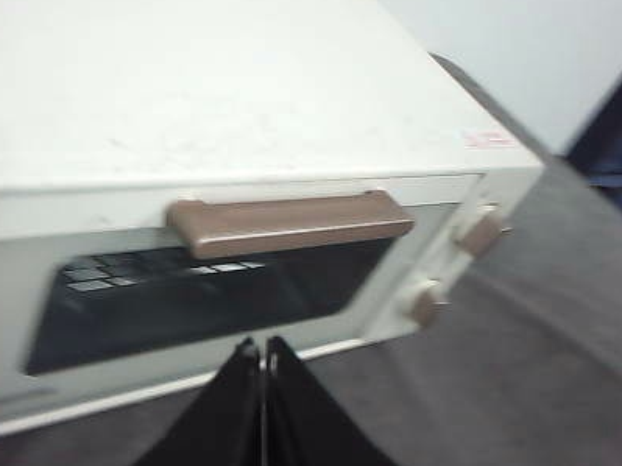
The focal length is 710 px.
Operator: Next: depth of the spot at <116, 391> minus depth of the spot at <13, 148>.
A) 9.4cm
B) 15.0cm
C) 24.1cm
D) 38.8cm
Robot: B
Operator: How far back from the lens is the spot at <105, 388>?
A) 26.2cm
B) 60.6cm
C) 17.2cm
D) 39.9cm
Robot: D
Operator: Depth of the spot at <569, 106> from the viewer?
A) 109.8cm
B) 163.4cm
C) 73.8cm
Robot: B
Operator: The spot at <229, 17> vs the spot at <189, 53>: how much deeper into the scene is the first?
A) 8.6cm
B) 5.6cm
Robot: B
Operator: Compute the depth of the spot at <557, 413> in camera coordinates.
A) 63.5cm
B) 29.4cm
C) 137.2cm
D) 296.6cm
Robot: A
